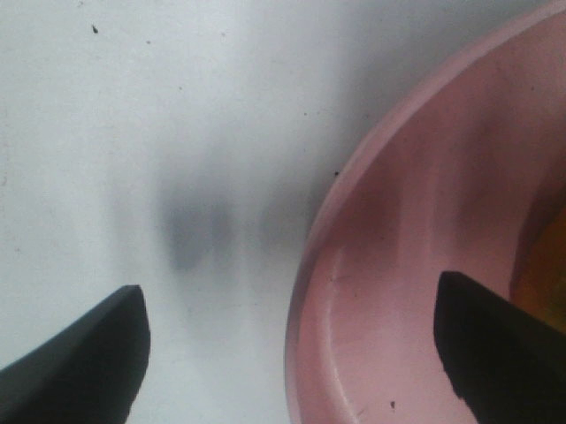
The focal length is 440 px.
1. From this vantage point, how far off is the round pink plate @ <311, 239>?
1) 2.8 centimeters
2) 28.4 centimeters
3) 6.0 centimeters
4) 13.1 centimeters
4
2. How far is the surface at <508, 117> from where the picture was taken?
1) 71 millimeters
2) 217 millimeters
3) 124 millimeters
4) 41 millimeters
3
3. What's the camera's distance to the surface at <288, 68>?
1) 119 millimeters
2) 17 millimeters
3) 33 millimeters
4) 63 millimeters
1
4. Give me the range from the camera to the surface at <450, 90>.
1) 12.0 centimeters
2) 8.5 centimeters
1
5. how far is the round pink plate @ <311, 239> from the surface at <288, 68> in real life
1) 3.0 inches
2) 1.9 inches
2
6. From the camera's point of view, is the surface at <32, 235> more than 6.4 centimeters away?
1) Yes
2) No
1
